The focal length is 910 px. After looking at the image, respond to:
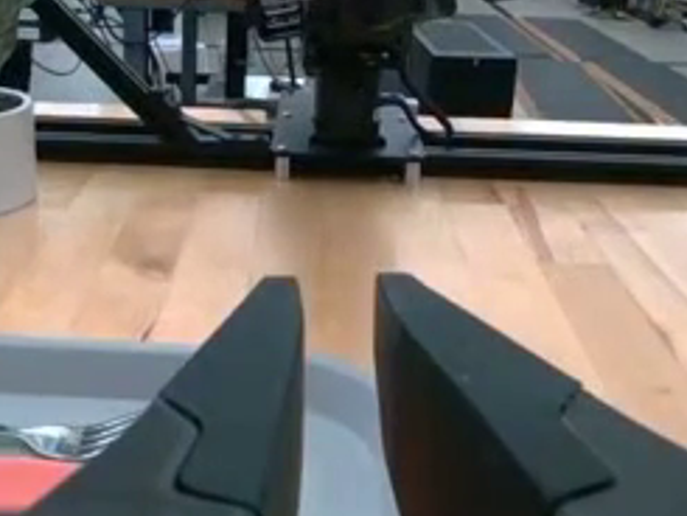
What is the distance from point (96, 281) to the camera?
559mm

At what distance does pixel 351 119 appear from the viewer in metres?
0.76

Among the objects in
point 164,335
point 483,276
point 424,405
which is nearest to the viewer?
point 424,405

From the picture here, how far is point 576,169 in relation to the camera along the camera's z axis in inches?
30.51

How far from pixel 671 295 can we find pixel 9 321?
0.40 m

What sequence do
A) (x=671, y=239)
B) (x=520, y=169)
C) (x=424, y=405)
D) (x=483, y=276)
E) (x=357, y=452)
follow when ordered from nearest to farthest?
1. (x=424, y=405)
2. (x=357, y=452)
3. (x=483, y=276)
4. (x=671, y=239)
5. (x=520, y=169)

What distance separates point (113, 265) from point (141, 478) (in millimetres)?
537

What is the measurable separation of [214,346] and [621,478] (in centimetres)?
3.7

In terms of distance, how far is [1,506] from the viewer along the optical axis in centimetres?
34.6

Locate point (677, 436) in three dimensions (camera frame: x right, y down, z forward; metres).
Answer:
(0.155, 0.082, 0.452)

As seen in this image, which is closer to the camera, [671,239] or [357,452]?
[357,452]

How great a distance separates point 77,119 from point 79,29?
0.353 feet

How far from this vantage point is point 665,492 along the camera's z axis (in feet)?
0.21

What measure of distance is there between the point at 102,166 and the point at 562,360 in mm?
418

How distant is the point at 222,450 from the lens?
2.60 inches

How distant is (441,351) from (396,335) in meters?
0.01

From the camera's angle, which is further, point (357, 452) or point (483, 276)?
point (483, 276)

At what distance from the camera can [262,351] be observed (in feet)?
0.27

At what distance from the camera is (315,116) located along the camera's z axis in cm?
76.8

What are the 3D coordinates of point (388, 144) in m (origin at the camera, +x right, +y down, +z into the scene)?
(0.037, -0.098, 0.777)

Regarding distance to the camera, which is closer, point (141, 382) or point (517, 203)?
point (141, 382)

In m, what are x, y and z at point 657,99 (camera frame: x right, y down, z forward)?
(1.220, -0.627, 3.625)

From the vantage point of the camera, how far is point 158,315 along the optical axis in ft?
1.72
